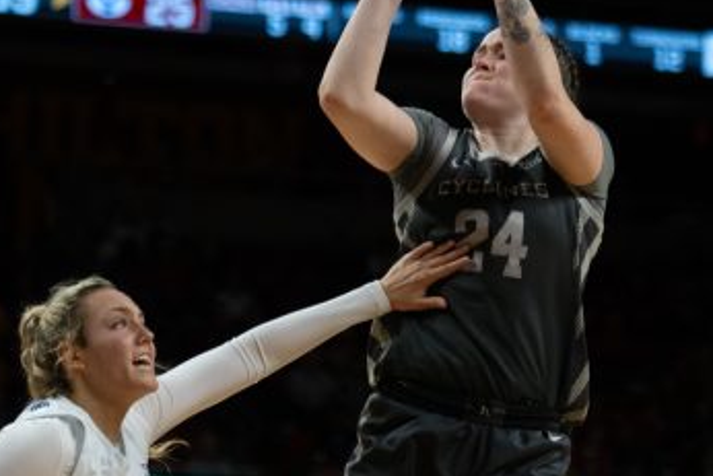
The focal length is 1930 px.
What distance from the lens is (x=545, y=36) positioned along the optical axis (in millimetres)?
4188

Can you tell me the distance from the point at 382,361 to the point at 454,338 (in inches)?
7.3

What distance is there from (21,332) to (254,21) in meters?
12.7

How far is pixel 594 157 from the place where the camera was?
166 inches

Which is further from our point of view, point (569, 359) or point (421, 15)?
point (421, 15)

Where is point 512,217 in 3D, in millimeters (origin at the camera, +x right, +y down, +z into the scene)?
(341, -45, 4241)

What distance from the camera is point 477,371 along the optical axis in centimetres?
416

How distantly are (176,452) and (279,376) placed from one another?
6.74ft

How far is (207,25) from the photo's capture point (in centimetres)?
1696

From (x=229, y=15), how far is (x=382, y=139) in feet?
42.5

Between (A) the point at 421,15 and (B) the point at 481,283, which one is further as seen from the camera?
(A) the point at 421,15

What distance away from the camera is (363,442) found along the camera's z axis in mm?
4236

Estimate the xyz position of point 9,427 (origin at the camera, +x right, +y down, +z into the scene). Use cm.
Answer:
(-74, 40, 411)

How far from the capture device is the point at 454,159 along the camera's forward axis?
4.30 m

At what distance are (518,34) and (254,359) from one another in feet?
3.64

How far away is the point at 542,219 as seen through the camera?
4.24 m

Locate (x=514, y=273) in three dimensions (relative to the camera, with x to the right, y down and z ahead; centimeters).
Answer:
(34, 8, 421)

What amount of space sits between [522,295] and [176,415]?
94 centimetres

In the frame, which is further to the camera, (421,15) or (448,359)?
(421,15)

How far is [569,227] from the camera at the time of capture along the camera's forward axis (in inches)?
168

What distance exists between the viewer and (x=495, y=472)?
13.6 feet
